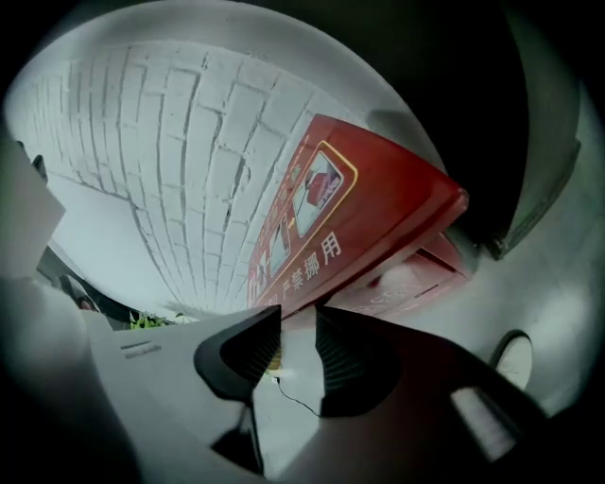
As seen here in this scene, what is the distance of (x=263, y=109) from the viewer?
17.6 cm

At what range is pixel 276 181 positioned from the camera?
271 mm

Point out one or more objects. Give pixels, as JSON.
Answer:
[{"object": "lid", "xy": [359, 218]}]
